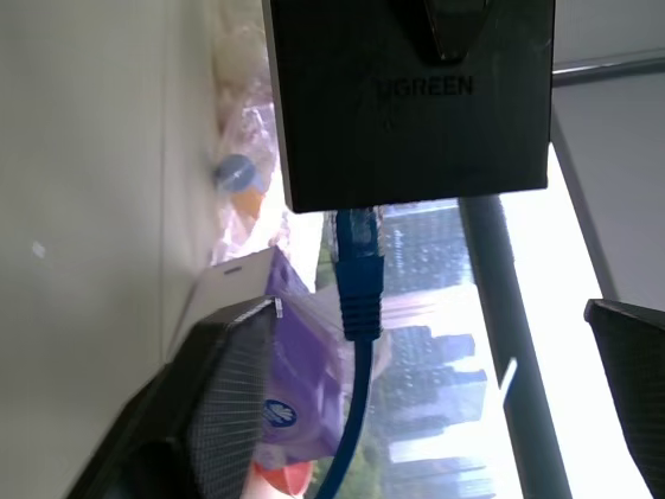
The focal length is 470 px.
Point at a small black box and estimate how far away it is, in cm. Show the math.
Location: (411, 100)
Edge pixels: (276, 106), (549, 106)
Size in the image = 549 - 276 = 273 px
Physical size ≈ 5.4 cm
Depth = focal length × physical size / size in the image = 470 × 5.4 / 273 = 9.3 cm
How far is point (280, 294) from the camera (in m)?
0.27
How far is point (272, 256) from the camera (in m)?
0.28
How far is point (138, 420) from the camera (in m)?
0.06
